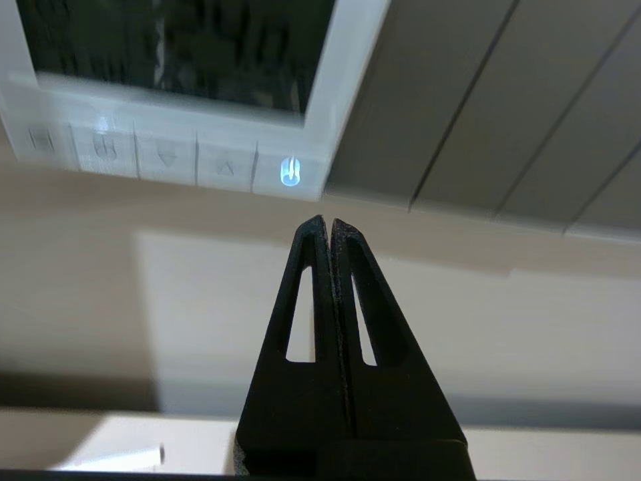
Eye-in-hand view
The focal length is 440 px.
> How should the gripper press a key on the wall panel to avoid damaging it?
Gently, with closed fingertips
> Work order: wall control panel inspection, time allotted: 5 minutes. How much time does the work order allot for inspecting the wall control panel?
The work order allots 5 minutes for the inspection.
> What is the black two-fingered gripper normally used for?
It is used to grasp and hold objects.
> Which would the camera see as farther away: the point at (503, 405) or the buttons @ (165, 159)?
The point at (503, 405), by depth.
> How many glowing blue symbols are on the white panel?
Just one
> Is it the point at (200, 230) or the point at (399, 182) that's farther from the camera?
The point at (200, 230), by depth.
